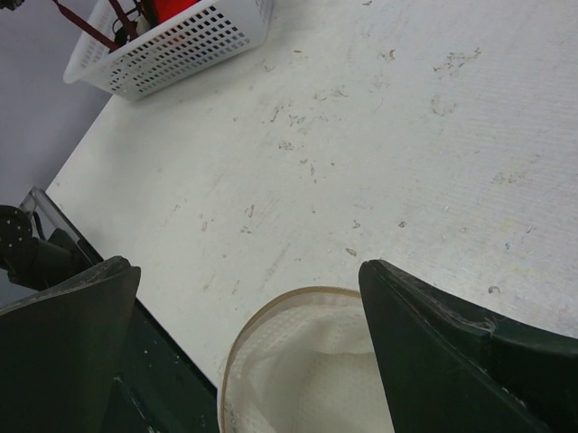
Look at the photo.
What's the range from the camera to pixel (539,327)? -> 241 mm
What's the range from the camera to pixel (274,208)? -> 385 mm
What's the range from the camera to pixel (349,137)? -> 375 mm
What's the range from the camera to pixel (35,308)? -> 85 mm
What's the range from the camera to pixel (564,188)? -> 267 mm
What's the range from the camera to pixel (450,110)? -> 334 mm
